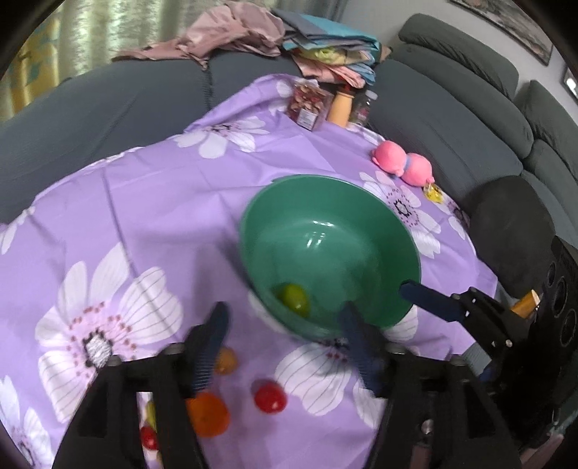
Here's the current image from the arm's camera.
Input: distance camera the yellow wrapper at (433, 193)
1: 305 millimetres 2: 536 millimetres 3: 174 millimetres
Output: 2
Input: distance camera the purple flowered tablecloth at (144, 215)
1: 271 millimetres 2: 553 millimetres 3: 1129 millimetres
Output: 1
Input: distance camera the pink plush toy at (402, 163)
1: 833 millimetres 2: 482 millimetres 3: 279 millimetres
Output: 2
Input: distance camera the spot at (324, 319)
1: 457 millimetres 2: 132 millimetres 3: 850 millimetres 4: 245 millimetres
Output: 4
